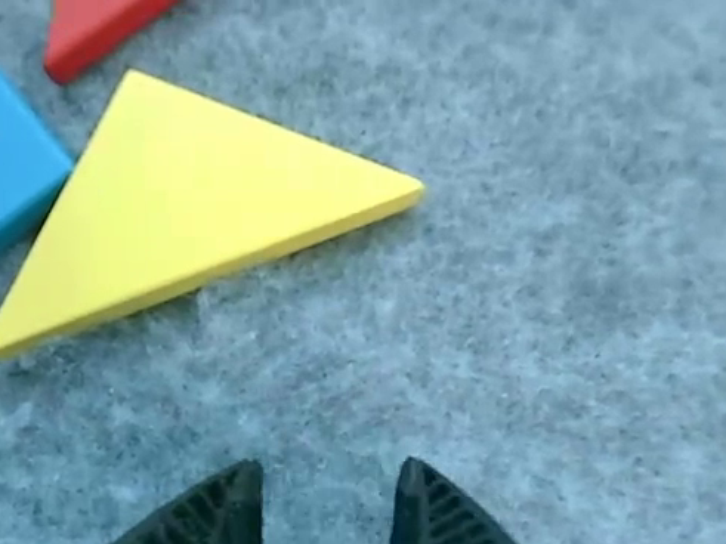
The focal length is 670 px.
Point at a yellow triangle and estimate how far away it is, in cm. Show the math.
Location: (185, 194)
Opposite edges: (127, 71), (207, 283)
Apparent size = √((207 − 127)² + (283 − 71)²) = 227 px
Actual size ≈ 4.9 cm
Distance = focal length × actual size / apparent size = 670 × 4.9 / 227 = 14.5 cm
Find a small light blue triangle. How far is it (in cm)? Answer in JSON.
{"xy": [8, 164], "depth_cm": 13.8}
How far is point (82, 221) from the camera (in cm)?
13.4
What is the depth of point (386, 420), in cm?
13.4
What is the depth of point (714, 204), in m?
0.13
